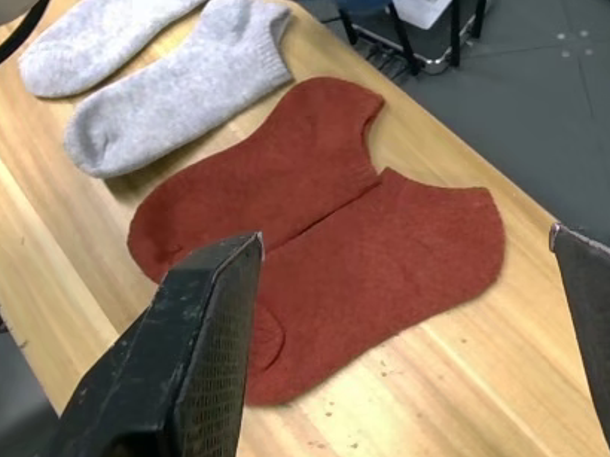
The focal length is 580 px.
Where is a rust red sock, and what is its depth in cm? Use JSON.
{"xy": [304, 164], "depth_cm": 39.4}
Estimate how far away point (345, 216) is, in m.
0.375
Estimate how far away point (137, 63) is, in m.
0.455
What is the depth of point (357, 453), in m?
0.312
